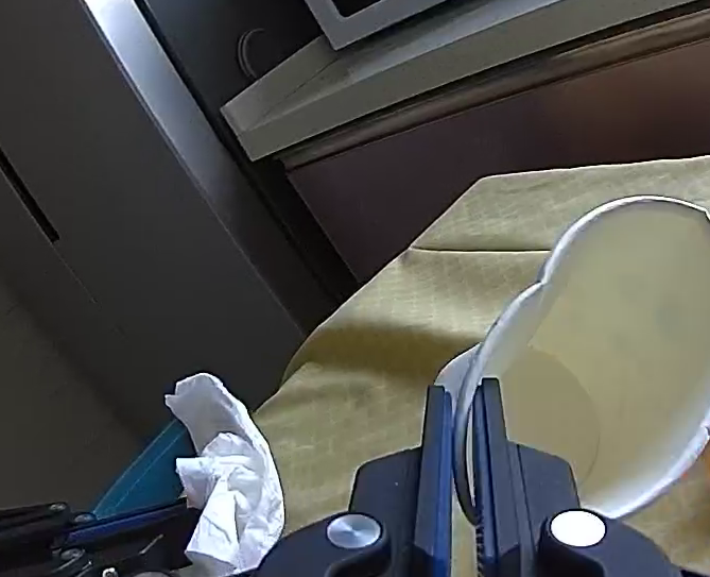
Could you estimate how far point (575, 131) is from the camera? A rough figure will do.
609 mm.
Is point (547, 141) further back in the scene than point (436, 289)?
Yes.
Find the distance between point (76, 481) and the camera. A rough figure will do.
1533 mm.
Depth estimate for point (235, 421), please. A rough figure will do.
225 mm.
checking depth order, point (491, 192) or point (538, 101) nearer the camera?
Point (491, 192).
